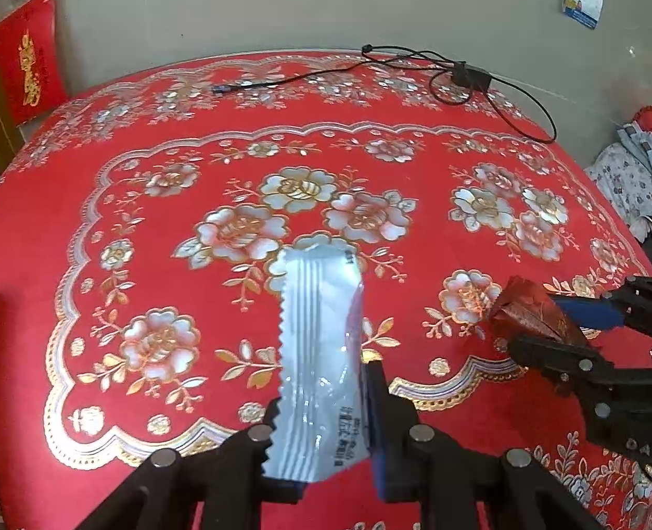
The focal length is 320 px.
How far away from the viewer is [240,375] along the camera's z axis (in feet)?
0.498

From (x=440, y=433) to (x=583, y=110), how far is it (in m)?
1.177

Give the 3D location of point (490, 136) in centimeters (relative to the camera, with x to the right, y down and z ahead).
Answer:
(20.8, -17.0, 34.8)

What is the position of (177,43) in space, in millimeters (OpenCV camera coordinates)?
(-269, -402, 426)

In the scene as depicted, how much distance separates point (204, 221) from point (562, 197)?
0.366 m

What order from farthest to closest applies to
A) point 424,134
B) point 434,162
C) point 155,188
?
point 424,134 > point 434,162 > point 155,188

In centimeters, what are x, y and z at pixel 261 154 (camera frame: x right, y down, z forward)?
(-5.7, -9.8, 26.7)

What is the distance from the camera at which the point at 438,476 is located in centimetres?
5.7

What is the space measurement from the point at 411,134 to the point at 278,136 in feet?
0.463

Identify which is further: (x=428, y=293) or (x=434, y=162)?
(x=434, y=162)

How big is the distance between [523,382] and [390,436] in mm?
135

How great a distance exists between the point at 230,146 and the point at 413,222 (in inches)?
7.02

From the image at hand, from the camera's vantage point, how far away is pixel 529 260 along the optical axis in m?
0.221

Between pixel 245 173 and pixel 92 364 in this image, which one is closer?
pixel 92 364

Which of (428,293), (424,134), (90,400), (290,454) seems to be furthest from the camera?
(424,134)

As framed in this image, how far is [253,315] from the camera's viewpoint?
6.81 inches

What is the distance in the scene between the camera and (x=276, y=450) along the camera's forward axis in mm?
69

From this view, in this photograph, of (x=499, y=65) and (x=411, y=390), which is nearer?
(x=411, y=390)

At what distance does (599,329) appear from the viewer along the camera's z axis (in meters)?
0.133

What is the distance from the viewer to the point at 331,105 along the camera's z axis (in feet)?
1.116

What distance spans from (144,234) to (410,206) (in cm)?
20.0

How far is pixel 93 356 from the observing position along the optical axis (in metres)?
0.145

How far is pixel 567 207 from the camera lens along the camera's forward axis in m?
0.278
